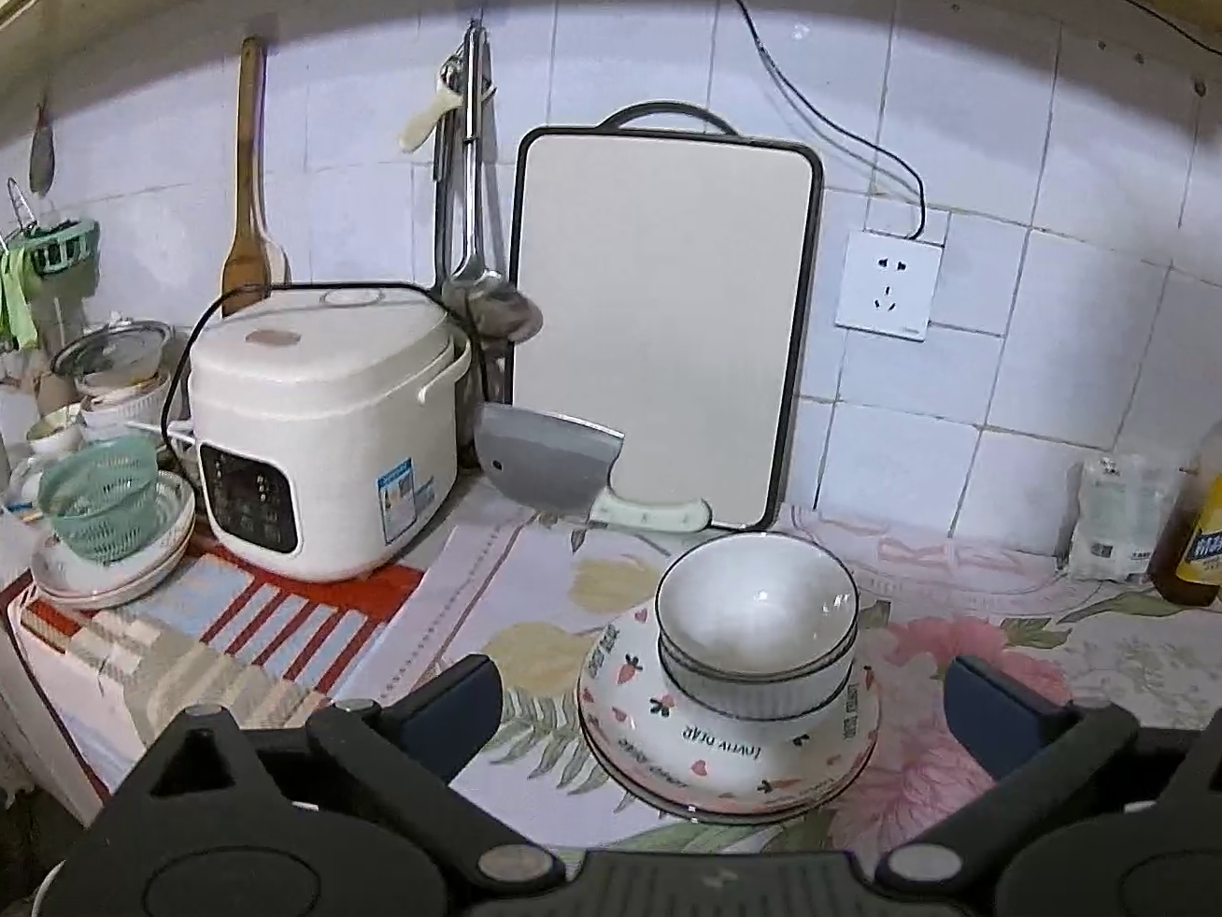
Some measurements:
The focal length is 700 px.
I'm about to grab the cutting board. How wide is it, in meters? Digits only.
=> 0.242
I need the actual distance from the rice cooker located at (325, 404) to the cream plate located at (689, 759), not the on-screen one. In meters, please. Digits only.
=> 0.362
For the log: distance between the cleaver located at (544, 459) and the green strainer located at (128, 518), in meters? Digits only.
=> 0.432
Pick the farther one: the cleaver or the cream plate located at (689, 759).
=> cleaver
